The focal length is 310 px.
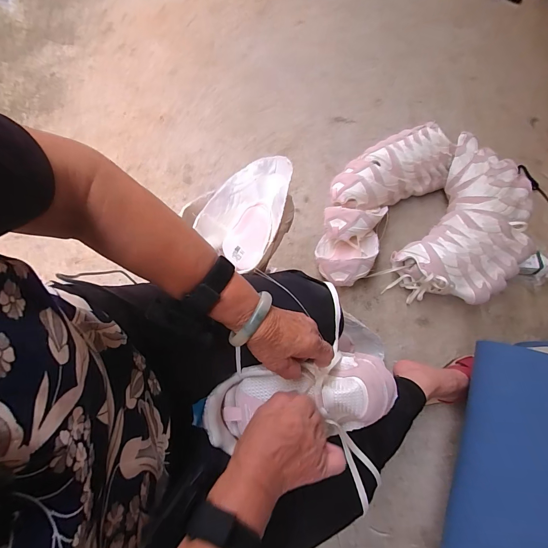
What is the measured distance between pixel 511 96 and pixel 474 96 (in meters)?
0.142

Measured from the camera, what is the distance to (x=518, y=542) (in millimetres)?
522

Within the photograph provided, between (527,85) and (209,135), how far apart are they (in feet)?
3.796

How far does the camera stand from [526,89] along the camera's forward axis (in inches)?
44.11

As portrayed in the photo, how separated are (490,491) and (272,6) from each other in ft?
5.481

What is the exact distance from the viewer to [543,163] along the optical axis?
1.011 m

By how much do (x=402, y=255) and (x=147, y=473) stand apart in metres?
0.691

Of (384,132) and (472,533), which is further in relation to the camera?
(384,132)

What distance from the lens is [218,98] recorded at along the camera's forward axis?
104.6cm

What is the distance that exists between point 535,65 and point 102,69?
1.591 meters

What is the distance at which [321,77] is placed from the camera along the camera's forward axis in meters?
1.102

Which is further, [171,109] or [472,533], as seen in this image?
[171,109]

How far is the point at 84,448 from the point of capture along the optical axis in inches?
8.30

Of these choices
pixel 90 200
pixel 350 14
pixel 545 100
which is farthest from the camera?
pixel 350 14

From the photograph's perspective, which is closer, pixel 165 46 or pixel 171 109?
pixel 171 109

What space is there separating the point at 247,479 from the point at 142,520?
0.311 feet

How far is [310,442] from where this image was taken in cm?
29.7

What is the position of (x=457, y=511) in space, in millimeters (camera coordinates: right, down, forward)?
(348, 449, 592)

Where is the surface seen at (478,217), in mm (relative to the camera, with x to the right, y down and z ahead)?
(500, -138, 765)

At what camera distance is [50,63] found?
110.7cm

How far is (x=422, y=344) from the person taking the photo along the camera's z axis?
78.4cm

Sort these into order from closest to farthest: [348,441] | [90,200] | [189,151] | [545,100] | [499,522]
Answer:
1. [90,200]
2. [348,441]
3. [499,522]
4. [189,151]
5. [545,100]

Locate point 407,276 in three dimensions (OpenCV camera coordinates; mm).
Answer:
(341, 7, 801)
